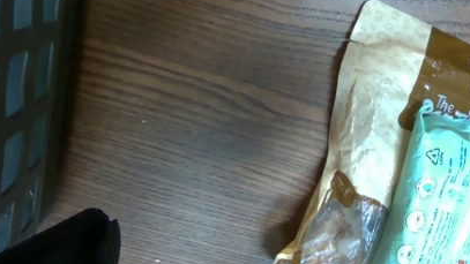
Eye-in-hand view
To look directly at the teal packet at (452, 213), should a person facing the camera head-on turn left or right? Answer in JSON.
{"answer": "left"}
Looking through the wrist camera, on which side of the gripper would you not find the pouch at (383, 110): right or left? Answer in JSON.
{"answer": "left"}
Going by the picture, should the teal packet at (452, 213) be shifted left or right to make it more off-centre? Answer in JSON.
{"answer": "right"}
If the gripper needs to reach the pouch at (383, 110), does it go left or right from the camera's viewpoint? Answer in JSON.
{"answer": "right"}
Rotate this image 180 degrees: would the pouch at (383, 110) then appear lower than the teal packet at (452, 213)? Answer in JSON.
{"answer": "yes"}
